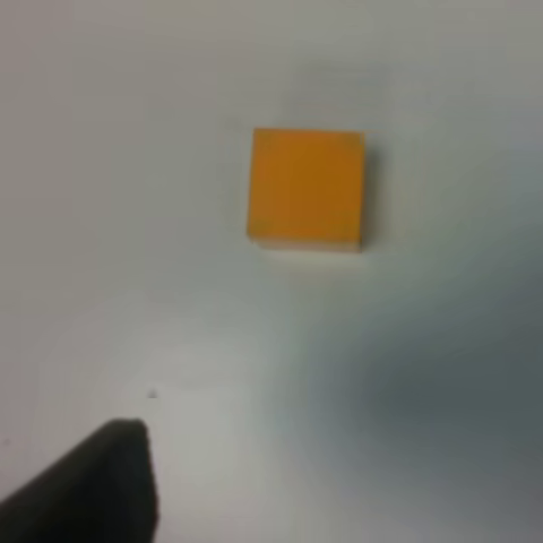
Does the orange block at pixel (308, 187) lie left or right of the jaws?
left

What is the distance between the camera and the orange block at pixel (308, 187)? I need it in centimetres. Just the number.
25.3

